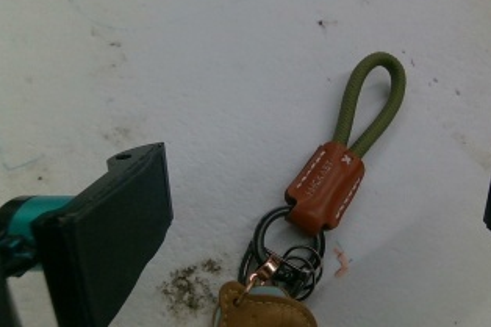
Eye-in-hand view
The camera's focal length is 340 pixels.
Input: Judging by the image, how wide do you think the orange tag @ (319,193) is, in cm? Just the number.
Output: 2.3
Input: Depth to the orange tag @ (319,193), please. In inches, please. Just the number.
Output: 5.2
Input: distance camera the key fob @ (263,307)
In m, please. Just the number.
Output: 0.108
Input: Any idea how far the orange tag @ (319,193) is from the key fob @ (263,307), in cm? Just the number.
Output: 4.6
